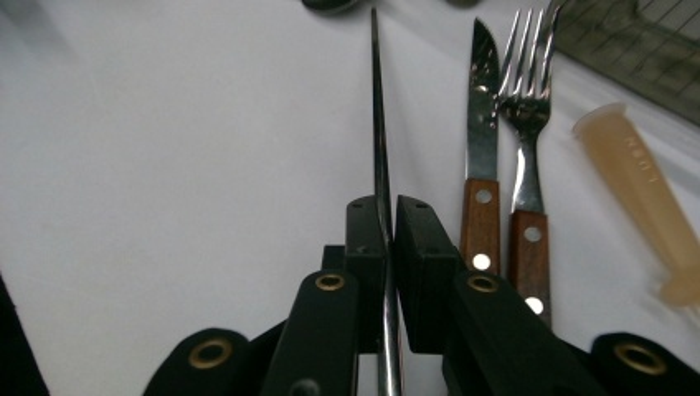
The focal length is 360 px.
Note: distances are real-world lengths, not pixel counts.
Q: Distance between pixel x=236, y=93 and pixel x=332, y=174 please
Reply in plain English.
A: approx 75 mm
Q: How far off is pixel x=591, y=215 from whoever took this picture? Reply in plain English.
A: Roughly 144 mm.
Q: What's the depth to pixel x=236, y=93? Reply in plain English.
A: About 191 mm from the camera.
